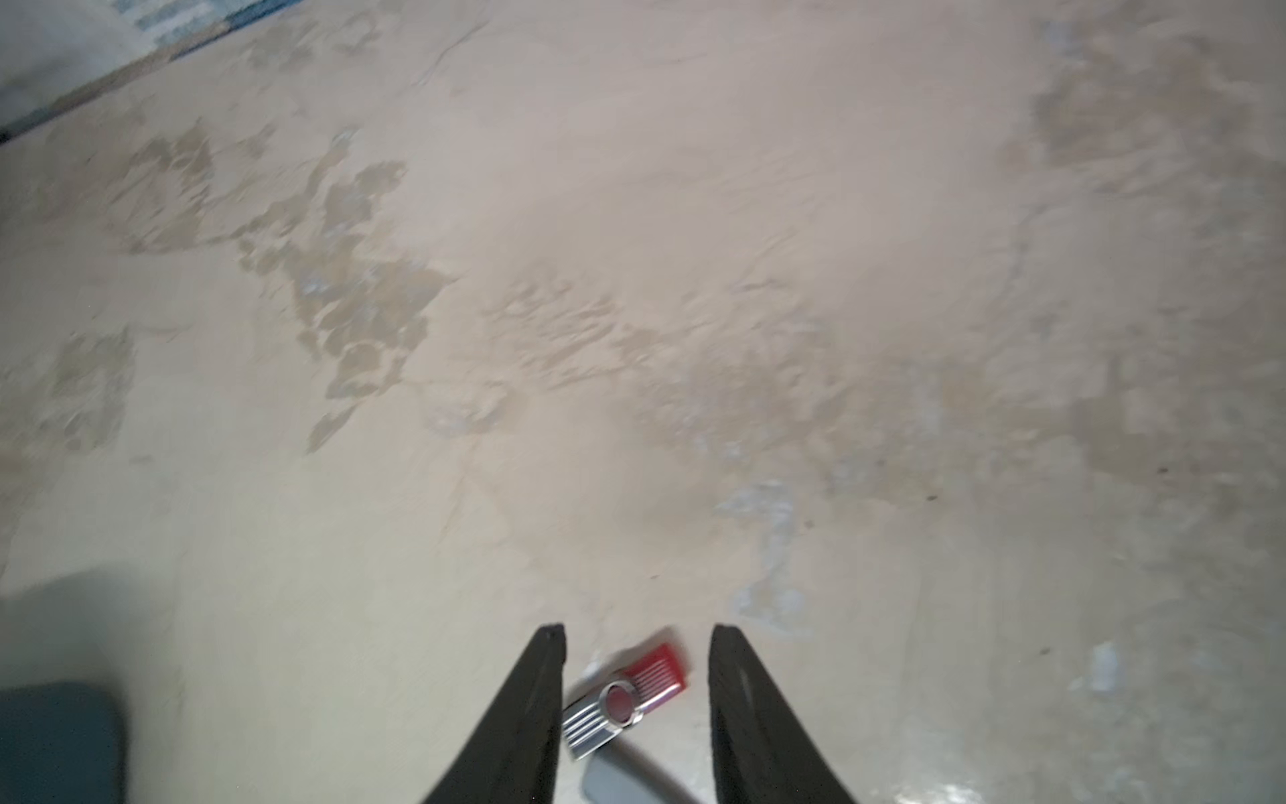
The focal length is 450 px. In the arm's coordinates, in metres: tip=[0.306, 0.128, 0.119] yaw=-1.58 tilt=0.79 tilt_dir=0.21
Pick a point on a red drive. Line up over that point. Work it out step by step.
Red drive: at (631, 691)
Going straight down, the gripper lands at: (691, 604)
Error right in the picture ≈ -0.024 m
Error up in the picture ≈ -0.031 m
Picture right, in the arm's axes = (cos(yaw), sin(yaw)) = (cos(-1.58), sin(-1.58)) = (-0.009, -1.000)
Picture up, in the arm's axes = (-sin(yaw), cos(yaw)) = (1.000, -0.009)
Move = error right × picture right + error up × picture up = -0.024 × (-0.009, -1.000) + (-0.031) × (1.000, -0.009) = (-0.031, 0.024) m
Target = tip + move = (0.306, 0.128) + (-0.031, 0.024) = (0.275, 0.152) m
Distance to move = √((-0.031)² + 0.024²) = 0.039 m
Lined up before moving (within 0.02 m)? 0.039 ≥ 0.02, so no
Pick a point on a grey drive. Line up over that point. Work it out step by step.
Grey drive: at (627, 778)
Going straight down, the gripper lands at: (691, 604)
Error right in the picture ≈ -0.026 m
Error up in the picture ≈ -0.061 m
Picture right, in the arm's axes = (cos(yaw), sin(yaw)) = (cos(-1.58), sin(-1.58)) = (-0.009, -1.000)
Picture up, in the arm's axes = (-sin(yaw), cos(yaw)) = (1.000, -0.009)
Move = error right × picture right + error up × picture up = -0.026 × (-0.009, -1.000) + (-0.061) × (1.000, -0.009) = (-0.061, 0.027) m
Target = tip + move = (0.306, 0.128) + (-0.061, 0.027) = (0.245, 0.155) m
Distance to move = √((-0.061)² + 0.027²) = 0.067 m
Lined up before moving (within 0.02 m)? 0.067 ≥ 0.02, so no
